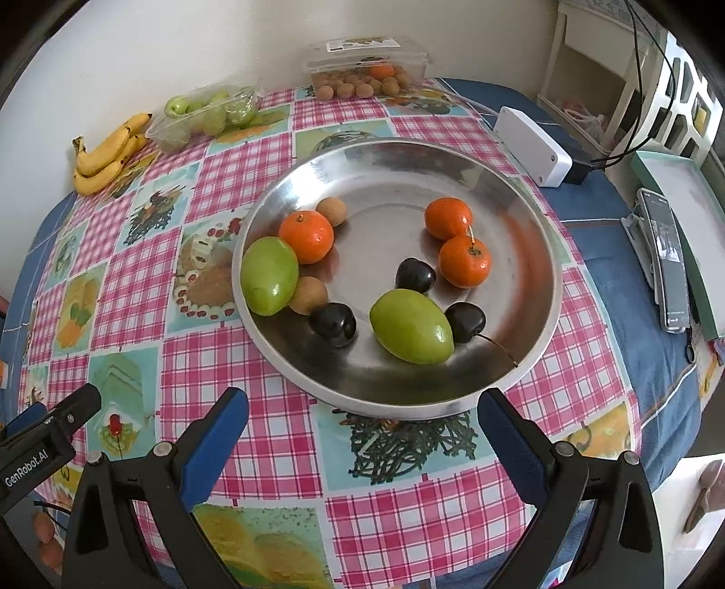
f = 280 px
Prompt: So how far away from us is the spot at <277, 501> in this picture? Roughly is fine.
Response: Close to 14 cm.

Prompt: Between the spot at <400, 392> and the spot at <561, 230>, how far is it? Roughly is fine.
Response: My estimate is 22 cm.

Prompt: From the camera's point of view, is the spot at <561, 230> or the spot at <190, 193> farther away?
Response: The spot at <190, 193>.

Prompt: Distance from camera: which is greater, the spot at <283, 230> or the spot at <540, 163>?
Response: The spot at <540, 163> is further away.

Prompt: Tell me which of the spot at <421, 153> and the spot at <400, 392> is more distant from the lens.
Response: Probably the spot at <421, 153>.

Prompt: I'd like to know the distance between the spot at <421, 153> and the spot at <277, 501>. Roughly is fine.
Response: Somewhere around 30 cm.

